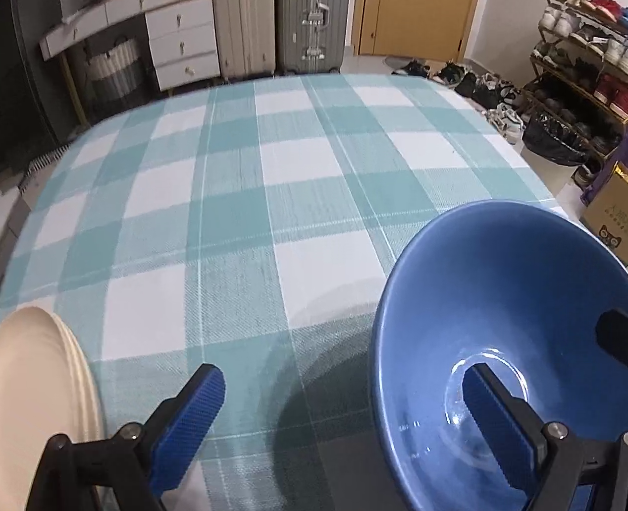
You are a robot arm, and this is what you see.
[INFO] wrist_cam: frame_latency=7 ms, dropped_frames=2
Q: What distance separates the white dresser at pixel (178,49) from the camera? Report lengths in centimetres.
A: about 118 centimetres
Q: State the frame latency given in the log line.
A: 7 ms
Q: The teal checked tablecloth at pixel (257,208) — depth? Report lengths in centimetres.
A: about 26 centimetres
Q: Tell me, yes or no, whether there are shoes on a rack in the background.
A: Yes, there are.
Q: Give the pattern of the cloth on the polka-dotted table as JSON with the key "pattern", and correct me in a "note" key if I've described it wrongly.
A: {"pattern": "checked", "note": "The tablecloth is not polka-dotted; it has a checked pattern."}
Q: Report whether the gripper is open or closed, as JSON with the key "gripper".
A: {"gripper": "open"}
